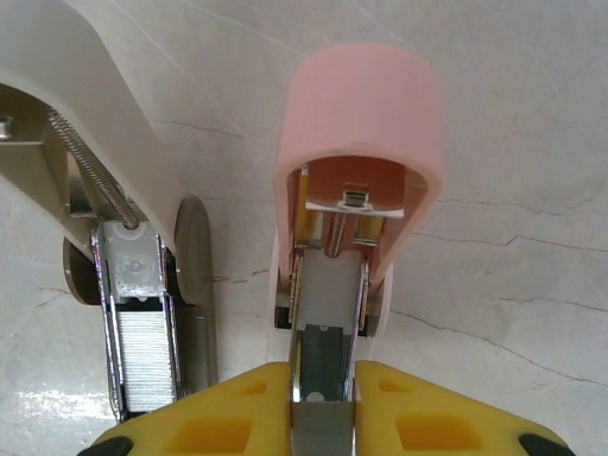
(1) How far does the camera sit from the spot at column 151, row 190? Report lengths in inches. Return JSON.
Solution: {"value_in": 3.5}
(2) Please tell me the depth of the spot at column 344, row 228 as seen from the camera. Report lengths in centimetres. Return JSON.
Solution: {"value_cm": 8.9}
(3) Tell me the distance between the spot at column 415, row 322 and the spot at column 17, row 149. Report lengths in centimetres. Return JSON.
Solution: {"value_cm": 10.1}
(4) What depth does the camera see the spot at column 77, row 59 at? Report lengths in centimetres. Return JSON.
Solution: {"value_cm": 6.3}
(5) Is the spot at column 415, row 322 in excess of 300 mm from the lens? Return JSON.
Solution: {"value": false}
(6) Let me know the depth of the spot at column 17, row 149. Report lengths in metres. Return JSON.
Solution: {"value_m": 0.078}
